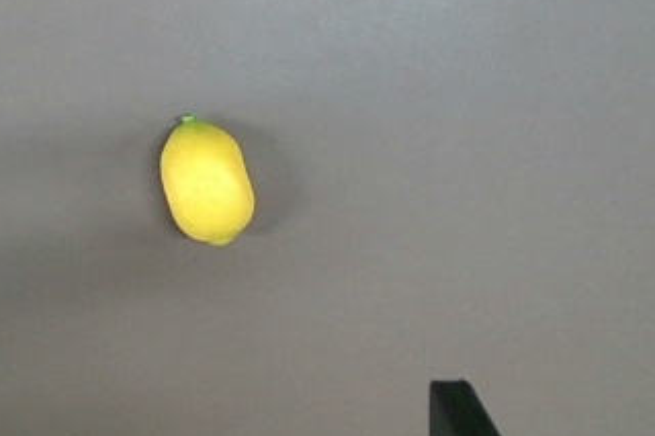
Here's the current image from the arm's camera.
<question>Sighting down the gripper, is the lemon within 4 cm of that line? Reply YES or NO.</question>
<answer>YES</answer>
